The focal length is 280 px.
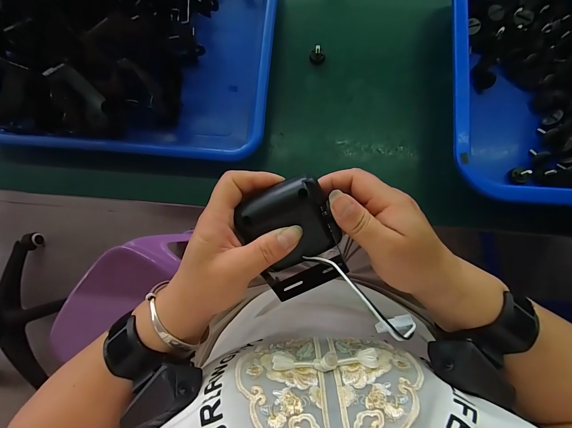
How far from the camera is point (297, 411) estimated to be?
0.592 ft

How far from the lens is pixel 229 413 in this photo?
0.584 feet

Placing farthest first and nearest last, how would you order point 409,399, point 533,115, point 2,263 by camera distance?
point 2,263, point 533,115, point 409,399

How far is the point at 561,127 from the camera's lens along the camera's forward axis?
0.269m

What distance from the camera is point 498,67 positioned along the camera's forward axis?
290 millimetres

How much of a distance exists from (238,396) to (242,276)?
0.258 feet

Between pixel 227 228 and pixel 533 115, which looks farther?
pixel 533 115

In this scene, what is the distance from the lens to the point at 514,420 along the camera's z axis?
17.9 cm

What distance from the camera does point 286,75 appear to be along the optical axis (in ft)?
1.017

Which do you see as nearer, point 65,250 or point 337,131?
point 337,131

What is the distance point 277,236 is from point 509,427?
0.611 feet

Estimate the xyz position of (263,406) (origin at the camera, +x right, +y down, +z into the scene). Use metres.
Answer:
(-0.014, 0.124, 0.181)

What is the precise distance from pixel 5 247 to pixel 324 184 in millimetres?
1518

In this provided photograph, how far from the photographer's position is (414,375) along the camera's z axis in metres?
0.196

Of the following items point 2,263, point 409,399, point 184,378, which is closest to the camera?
point 409,399

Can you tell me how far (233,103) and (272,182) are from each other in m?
0.138

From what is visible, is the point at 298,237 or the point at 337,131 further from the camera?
the point at 337,131

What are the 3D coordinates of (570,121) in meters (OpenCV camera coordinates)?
(0.270, -0.088, 0.268)

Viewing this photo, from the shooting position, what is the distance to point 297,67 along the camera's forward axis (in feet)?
1.021

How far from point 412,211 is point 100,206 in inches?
54.93

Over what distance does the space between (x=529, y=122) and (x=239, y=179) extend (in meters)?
0.293

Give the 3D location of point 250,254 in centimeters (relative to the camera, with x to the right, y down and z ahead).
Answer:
(-2.5, 2.8, 19.5)

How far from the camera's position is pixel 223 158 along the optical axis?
0.268m
